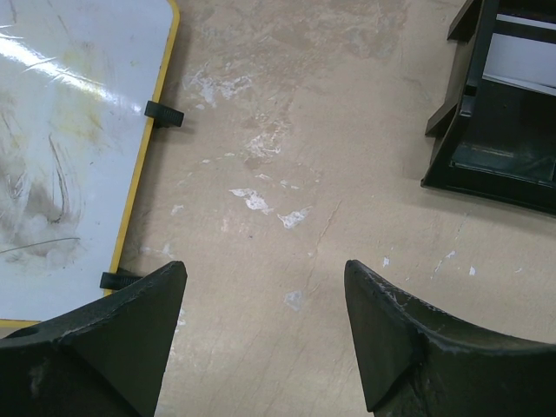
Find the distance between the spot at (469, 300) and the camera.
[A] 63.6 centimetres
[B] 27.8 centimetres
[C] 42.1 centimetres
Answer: B
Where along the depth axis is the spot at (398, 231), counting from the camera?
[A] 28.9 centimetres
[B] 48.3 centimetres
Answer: A
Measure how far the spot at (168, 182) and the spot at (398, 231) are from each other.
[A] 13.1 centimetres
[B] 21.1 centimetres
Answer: B
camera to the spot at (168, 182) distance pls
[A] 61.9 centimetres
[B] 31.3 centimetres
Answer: B
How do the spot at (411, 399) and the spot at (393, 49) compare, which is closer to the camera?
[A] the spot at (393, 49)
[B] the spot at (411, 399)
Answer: B
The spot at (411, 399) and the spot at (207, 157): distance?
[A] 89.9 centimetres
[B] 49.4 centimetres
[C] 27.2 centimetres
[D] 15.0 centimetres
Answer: C
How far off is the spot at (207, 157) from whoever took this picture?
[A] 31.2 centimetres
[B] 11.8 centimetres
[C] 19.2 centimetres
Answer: A
